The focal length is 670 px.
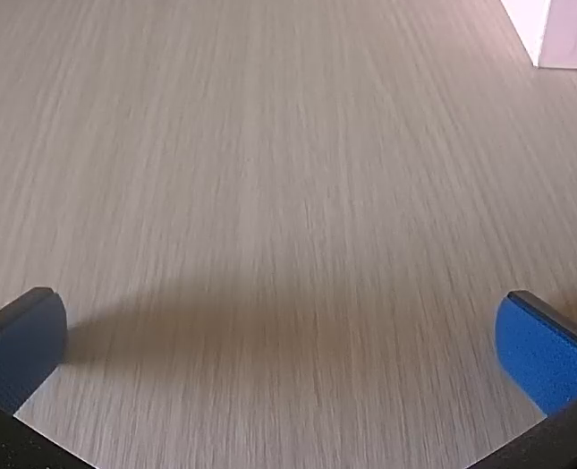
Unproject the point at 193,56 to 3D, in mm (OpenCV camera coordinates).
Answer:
(-35, -66, 243)

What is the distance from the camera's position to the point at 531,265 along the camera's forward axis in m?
0.175

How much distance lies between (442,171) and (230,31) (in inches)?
4.24

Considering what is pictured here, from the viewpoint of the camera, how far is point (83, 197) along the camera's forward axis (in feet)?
0.625

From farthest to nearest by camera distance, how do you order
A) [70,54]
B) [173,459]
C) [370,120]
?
[70,54] → [370,120] → [173,459]

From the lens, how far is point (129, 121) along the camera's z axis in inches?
8.48

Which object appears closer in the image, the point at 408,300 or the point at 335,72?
the point at 408,300

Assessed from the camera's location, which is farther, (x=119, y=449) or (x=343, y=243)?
(x=343, y=243)

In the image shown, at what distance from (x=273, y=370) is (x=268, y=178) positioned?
65mm

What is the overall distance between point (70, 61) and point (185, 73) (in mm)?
47

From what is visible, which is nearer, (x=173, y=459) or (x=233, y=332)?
(x=173, y=459)

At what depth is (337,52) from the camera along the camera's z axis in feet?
0.810

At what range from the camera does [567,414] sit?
8.0cm

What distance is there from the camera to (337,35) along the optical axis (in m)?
0.255

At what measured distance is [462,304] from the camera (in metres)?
0.166

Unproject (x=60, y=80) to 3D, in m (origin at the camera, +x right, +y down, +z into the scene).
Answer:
(-0.084, -0.055, 0.232)

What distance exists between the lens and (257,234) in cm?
18.3

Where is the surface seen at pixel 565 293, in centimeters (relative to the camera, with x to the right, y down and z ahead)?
(7.3, 1.7, 16.8)

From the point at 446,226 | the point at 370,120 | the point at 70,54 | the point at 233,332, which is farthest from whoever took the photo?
the point at 70,54

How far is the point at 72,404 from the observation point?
14.5 cm

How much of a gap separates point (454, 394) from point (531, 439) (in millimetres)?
75

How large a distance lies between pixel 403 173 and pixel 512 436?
0.292ft

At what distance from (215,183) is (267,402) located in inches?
2.87
